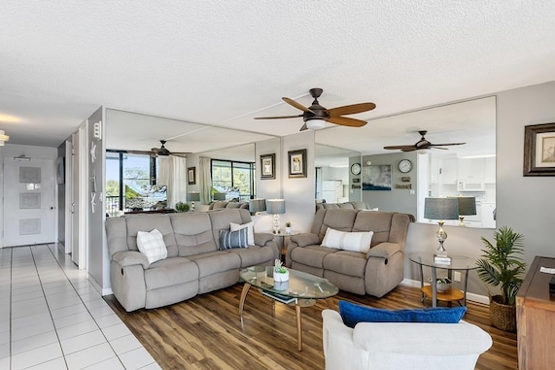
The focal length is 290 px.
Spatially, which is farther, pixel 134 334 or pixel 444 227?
pixel 444 227

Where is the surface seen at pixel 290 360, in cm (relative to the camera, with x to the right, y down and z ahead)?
(10, 137, 220)

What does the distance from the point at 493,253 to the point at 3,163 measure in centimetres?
926

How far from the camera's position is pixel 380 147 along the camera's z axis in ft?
14.1

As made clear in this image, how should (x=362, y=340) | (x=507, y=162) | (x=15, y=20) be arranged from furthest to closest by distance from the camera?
1. (x=507, y=162)
2. (x=15, y=20)
3. (x=362, y=340)

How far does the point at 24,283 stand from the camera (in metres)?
4.17

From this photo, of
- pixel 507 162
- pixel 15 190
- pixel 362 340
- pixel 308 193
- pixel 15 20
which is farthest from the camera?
pixel 15 190

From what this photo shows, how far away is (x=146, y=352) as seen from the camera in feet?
7.71

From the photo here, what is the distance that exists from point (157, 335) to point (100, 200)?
2053 millimetres

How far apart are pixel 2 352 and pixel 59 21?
2.62 metres

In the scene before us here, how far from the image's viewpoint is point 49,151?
725cm

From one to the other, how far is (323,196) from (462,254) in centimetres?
222

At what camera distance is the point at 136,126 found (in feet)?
13.5

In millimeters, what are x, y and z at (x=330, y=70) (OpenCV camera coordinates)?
(476, -1009, 2556)

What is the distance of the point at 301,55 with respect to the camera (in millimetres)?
2271

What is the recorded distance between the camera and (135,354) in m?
2.31

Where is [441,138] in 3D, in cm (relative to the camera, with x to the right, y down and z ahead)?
(212, -60, 367)

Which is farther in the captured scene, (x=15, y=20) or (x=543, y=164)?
(x=543, y=164)

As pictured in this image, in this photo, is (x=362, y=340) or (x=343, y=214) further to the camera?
(x=343, y=214)

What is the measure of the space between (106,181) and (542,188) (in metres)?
4.97

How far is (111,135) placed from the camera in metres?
3.84

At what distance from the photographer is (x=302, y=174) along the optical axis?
205 inches

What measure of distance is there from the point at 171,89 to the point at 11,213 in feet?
20.7
